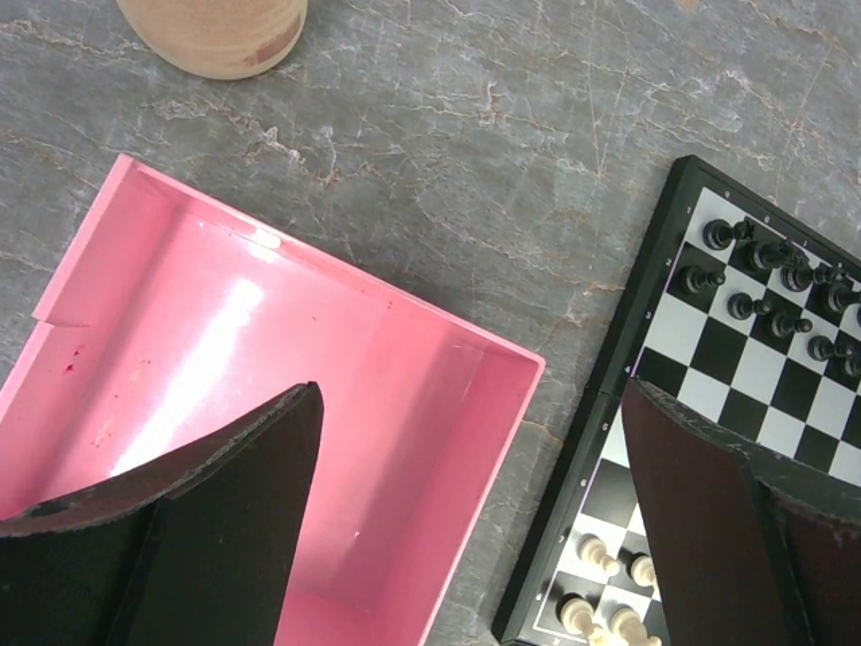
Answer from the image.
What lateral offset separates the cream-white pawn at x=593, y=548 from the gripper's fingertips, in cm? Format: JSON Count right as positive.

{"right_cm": 6.3}

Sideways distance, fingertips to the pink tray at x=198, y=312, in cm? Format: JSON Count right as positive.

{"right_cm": -12.3}

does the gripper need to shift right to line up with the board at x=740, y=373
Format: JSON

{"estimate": true}

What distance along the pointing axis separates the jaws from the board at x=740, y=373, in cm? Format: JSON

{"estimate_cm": 11.0}

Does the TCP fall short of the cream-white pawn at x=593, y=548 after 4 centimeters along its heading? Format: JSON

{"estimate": false}

